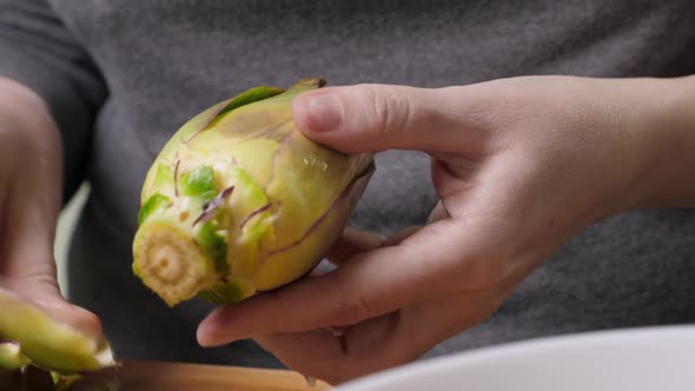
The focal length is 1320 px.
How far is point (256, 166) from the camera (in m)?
0.473
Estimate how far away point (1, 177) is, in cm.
59.0
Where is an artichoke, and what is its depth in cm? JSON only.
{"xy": [242, 200], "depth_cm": 46.7}
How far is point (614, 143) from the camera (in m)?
0.540
